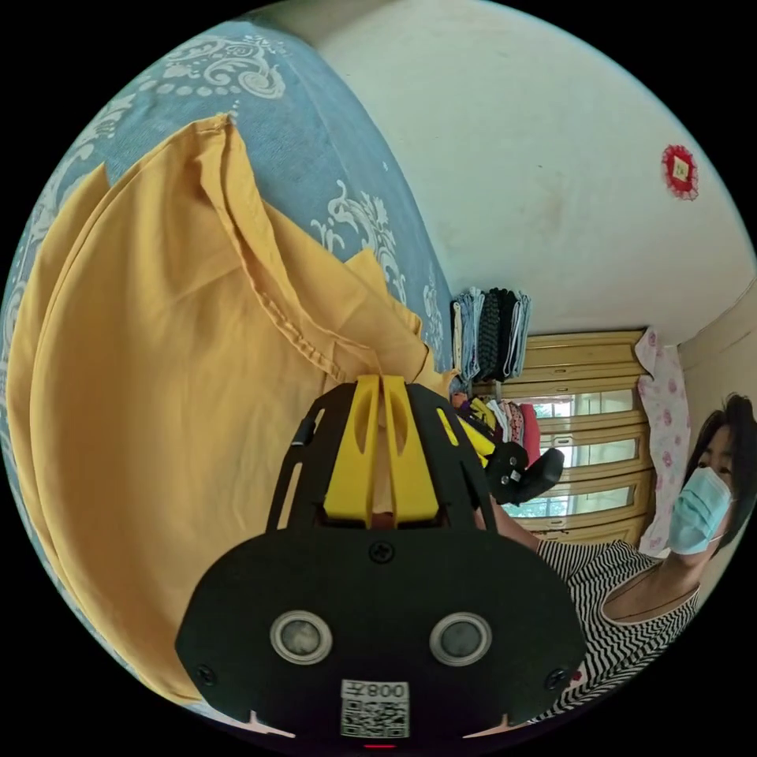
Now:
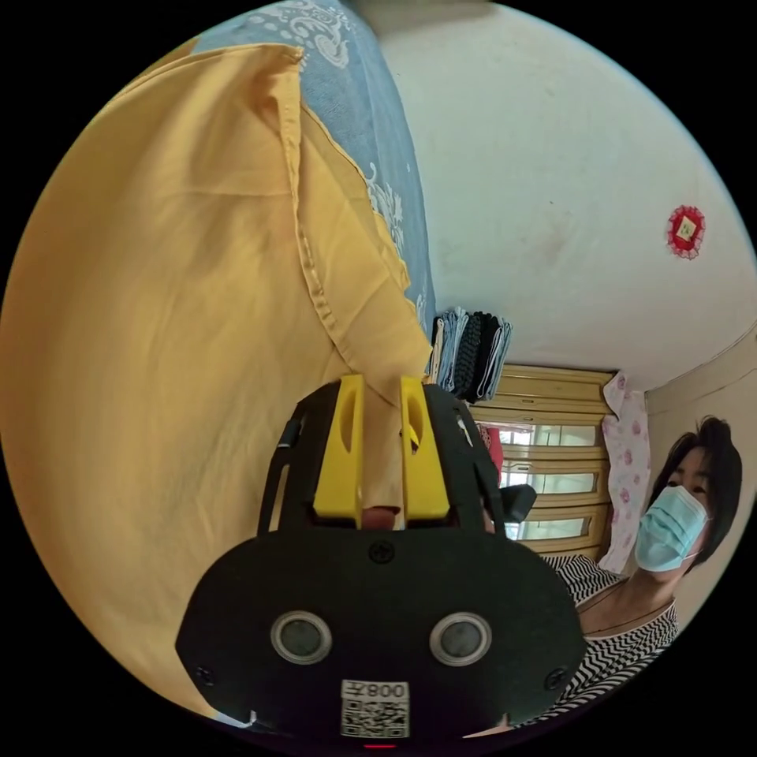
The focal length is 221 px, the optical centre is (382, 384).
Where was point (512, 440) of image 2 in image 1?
[554, 412]
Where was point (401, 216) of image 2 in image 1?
[386, 217]
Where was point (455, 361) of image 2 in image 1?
[477, 342]
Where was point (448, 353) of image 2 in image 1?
[469, 336]
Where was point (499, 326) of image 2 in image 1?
[517, 300]
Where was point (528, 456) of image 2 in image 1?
[571, 428]
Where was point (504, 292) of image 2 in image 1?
[515, 265]
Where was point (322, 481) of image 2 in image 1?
moved
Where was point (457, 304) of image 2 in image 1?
[471, 285]
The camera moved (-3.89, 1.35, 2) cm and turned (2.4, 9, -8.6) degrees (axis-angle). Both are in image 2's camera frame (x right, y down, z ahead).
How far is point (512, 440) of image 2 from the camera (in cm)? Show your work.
Match in image 1: (554, 412)
Lens distortion: too large to triangulate
Estimated depth: about 152.0 cm
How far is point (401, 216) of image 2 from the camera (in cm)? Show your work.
Match in image 1: (386, 217)
Lens distortion: too large to triangulate
Estimated depth: about 35.2 cm
